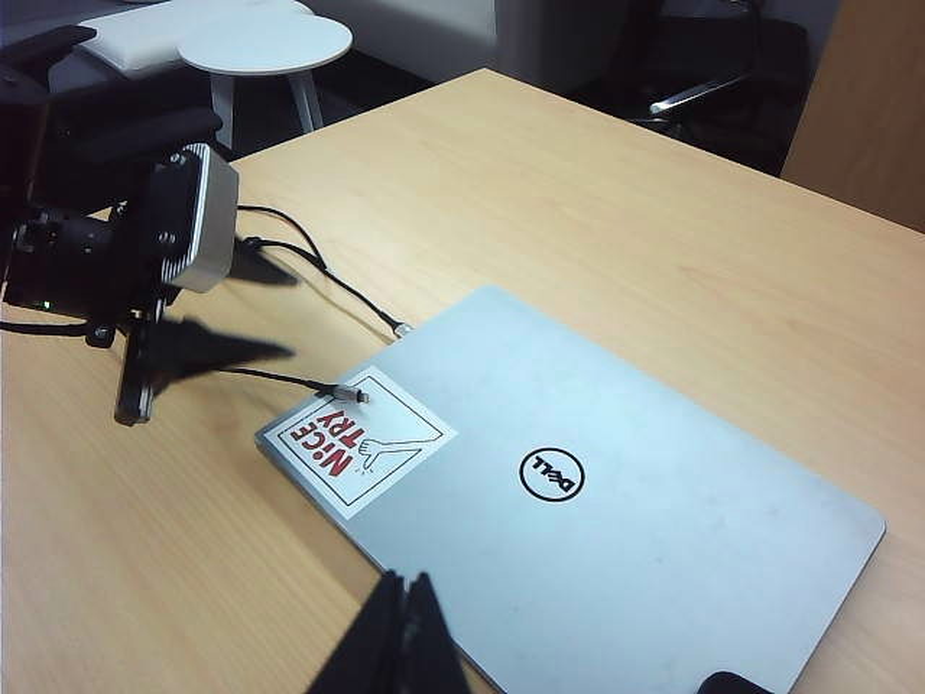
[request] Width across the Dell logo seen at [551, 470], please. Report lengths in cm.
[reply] 3.9
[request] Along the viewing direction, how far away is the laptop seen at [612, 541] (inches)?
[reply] 14.7
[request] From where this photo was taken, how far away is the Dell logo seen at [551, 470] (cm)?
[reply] 40.9
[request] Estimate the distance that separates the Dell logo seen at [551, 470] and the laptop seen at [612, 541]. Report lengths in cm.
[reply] 5.7
